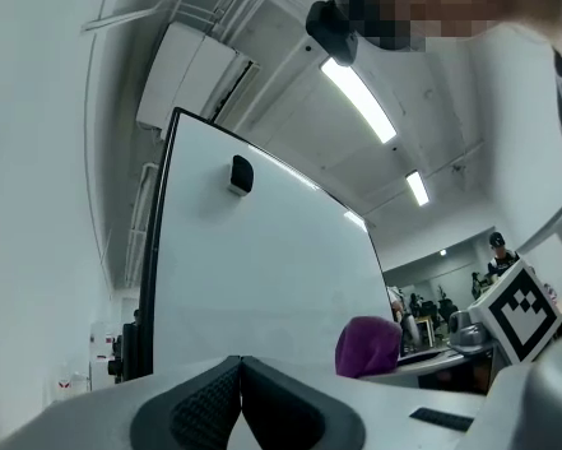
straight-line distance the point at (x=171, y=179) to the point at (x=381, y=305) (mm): 988
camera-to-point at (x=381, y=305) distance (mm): 854
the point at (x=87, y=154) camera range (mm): 789
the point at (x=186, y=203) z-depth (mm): 337
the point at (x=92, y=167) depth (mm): 930
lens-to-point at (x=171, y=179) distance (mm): 339
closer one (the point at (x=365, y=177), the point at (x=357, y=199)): point at (x=365, y=177)
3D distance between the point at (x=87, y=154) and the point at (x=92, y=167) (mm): 194
